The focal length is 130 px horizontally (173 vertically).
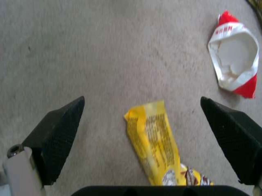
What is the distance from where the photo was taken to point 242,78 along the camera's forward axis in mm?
251

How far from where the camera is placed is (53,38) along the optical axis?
156 mm

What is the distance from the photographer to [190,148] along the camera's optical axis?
0.759 feet

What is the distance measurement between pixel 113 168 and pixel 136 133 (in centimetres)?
4.6

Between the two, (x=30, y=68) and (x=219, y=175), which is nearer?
(x=30, y=68)

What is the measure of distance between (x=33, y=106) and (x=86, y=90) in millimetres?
56

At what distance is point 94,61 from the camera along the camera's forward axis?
6.86 inches

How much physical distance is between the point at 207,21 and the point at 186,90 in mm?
136

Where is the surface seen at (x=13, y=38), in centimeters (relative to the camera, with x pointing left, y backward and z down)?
(12.6, -14.0, -4.8)

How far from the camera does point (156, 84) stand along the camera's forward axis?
0.213m

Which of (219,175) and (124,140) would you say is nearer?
(124,140)

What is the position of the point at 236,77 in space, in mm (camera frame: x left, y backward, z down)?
(-204, -256, -31)

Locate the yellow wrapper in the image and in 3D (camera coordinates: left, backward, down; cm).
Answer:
(154, 144), at (-2.9, -17.0, 4.4)

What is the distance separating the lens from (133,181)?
0.594 ft

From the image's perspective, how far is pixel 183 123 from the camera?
0.231 metres

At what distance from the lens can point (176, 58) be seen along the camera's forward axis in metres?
0.238

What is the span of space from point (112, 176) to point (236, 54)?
27.5 centimetres

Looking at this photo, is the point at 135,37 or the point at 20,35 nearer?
the point at 20,35
